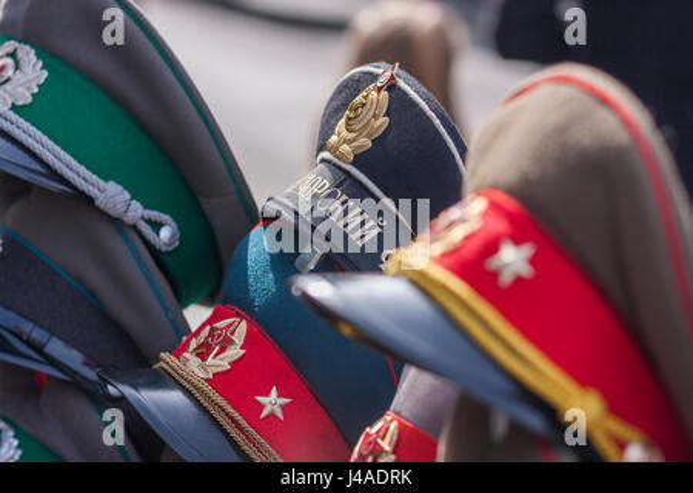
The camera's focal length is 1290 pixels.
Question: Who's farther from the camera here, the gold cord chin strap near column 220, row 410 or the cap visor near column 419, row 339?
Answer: The gold cord chin strap is further away.

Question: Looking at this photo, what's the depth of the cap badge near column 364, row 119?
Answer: Estimated at 77.8 centimeters.

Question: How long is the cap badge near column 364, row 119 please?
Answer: I'd guess 6.8 centimeters.

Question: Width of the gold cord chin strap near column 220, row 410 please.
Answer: I'd estimate 1.2 centimeters.

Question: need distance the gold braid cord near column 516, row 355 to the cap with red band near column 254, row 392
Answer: About 22.5 centimeters.

